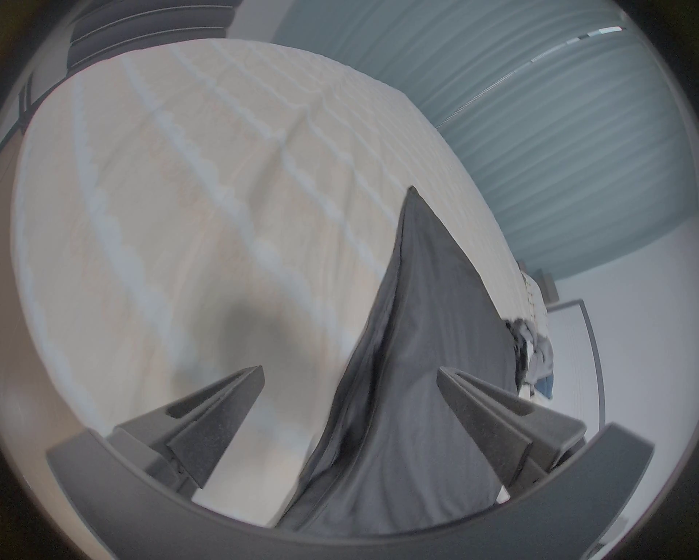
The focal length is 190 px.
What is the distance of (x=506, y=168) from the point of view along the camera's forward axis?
3.169ft

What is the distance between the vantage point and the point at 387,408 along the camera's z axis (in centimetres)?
13.3

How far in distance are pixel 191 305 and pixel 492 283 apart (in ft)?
1.91

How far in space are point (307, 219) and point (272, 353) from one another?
0.339 feet

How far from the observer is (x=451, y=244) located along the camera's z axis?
293 millimetres

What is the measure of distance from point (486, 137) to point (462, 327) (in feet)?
4.79

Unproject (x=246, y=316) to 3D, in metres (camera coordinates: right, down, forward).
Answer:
(-0.060, 0.021, 0.101)

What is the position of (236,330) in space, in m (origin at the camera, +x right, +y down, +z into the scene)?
(-0.064, 0.028, 0.096)

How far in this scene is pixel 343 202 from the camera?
0.583 ft

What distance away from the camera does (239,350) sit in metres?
0.09

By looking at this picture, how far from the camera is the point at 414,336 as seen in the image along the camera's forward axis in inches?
6.83

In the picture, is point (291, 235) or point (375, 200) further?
point (375, 200)

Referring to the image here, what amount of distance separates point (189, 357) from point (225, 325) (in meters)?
0.03

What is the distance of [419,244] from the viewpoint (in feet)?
0.75

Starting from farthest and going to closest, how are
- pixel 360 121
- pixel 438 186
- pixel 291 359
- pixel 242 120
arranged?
pixel 438 186, pixel 360 121, pixel 242 120, pixel 291 359

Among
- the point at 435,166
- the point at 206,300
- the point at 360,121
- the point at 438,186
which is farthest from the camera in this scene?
the point at 435,166

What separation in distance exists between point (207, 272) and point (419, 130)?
77.2 centimetres

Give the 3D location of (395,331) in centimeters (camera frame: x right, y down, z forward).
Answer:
(4.1, 4.6, 16.1)

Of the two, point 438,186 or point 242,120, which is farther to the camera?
point 438,186

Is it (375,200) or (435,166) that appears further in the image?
(435,166)

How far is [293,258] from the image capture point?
0.13m

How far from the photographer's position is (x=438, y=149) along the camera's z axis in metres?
0.59

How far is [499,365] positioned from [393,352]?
329 mm
